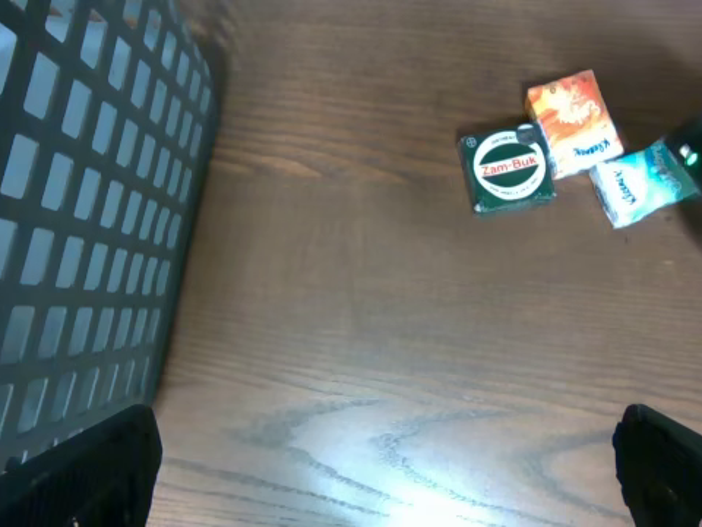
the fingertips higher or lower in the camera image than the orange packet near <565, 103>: lower
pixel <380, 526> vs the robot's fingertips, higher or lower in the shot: lower
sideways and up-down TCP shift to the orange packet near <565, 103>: right by 14.3 cm, then up by 2.2 cm
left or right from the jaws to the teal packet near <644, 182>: right
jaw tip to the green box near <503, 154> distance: 31.7 cm
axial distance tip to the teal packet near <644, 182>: 27.5 cm
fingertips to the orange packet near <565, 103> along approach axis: 31.9 cm
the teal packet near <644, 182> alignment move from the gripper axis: right by 19.6 cm, then down by 2.8 cm
